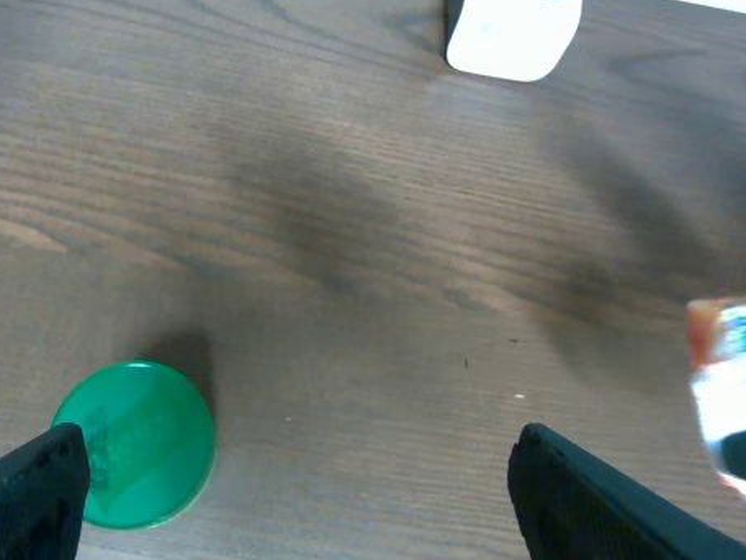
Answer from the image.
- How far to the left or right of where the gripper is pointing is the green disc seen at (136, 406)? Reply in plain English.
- Centering the tool tip on the green disc seen at (136, 406) calls for a sideways translation of 6.3 centimetres left.
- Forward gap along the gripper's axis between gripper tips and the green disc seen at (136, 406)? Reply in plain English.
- The forward offset of the green disc seen at (136, 406) from the gripper's fingertips along the tool axis is 9.6 centimetres.
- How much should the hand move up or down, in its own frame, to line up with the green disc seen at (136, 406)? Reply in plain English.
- The TCP, moving up or down in gripper coordinates to center on the green disc seen at (136, 406), needs to go 7.3 centimetres down.
